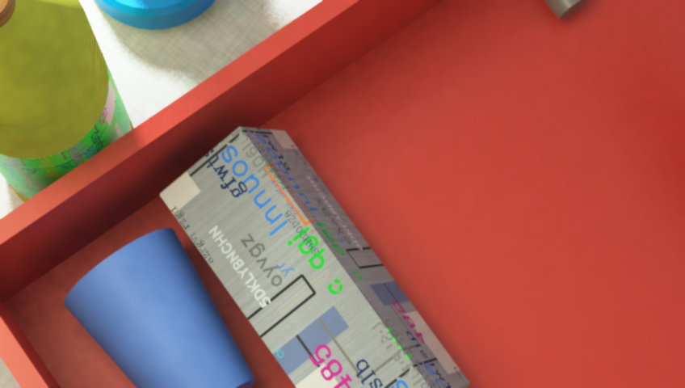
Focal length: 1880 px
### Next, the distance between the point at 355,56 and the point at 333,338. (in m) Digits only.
0.21

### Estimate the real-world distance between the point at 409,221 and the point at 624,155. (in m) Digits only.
0.15

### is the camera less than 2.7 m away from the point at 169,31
yes

